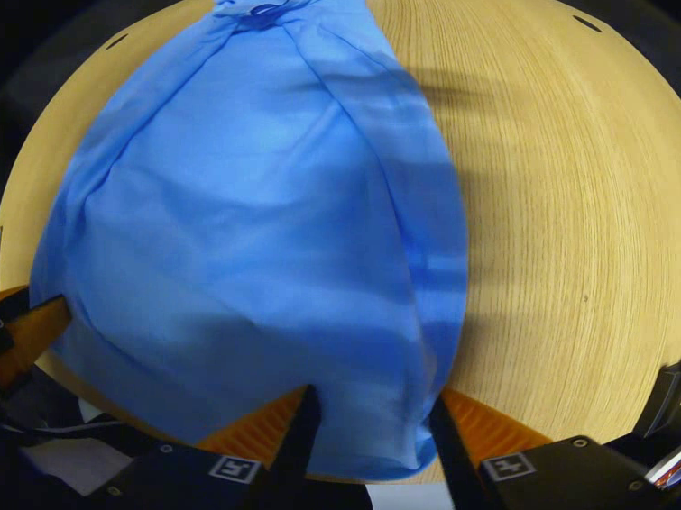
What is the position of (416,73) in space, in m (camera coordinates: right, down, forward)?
(0.043, -0.129, 0.142)

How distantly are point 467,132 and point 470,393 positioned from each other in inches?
6.12

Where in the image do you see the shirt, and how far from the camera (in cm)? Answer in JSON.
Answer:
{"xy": [258, 224], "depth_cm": 13.7}

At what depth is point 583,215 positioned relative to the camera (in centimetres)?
11.9

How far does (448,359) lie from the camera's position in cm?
12.1

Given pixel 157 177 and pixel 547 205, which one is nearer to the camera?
pixel 547 205

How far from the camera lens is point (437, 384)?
0.393 feet

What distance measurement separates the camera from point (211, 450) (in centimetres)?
7.5

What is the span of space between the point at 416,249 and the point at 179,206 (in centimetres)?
13.1

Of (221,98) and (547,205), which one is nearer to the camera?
(547,205)

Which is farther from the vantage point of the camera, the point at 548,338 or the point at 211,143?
the point at 211,143

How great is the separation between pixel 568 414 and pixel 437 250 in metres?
0.14

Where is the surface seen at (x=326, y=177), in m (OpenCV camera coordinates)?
(-0.007, -0.042, 0.134)

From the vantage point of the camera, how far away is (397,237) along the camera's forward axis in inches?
4.90

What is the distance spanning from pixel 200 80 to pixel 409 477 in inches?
12.35

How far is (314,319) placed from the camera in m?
0.13

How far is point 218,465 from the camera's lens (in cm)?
6.0

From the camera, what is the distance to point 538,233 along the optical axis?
121 mm
